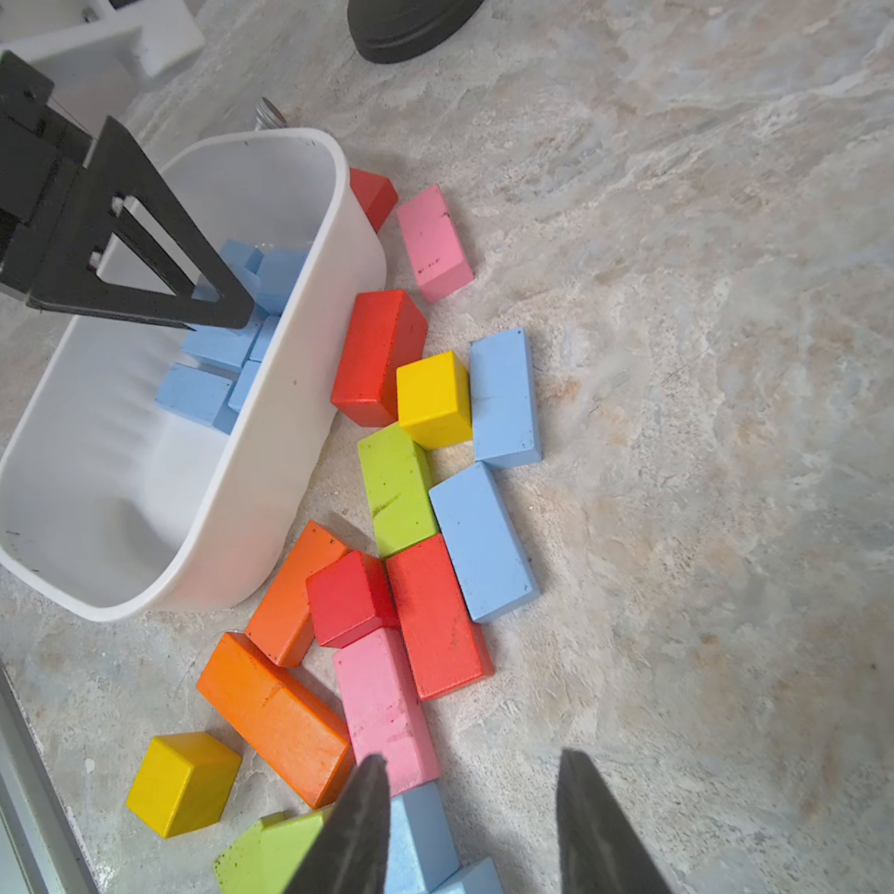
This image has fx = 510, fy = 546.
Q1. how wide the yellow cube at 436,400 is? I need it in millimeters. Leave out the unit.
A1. 34

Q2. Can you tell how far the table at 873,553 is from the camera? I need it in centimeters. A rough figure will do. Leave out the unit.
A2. 18

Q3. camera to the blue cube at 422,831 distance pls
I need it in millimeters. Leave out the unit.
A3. 188

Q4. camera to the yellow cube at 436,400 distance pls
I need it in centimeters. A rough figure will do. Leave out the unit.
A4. 24

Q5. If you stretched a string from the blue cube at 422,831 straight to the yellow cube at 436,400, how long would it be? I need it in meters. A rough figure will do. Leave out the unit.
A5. 0.16

